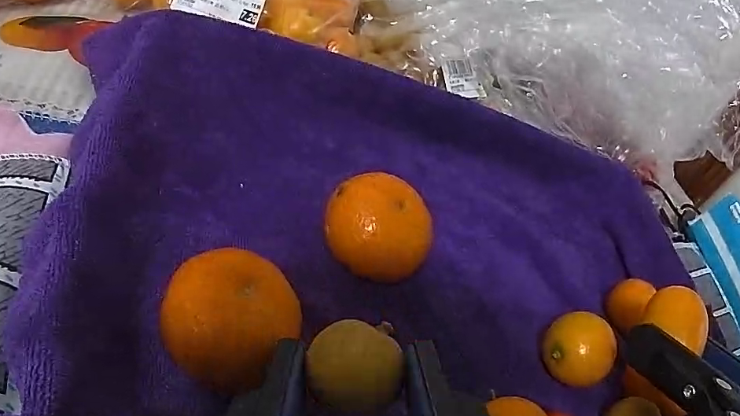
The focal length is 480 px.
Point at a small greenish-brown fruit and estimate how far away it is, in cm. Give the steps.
Position in the image: (354, 367)
Endpoints: (354, 410), (357, 320)
Size in the image = sqrt((357 - 354)^2 + (410 - 320)^2) = 90 px
True size: about 2.2 cm
Depth = focal length * true size / size in the image = 480 * 2.2 / 90 = 11.7 cm
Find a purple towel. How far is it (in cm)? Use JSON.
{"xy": [237, 124], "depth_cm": 20.2}
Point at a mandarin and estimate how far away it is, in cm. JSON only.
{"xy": [230, 316], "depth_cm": 11.9}
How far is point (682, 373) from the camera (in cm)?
13.4
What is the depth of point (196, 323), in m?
0.117
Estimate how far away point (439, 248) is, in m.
0.216
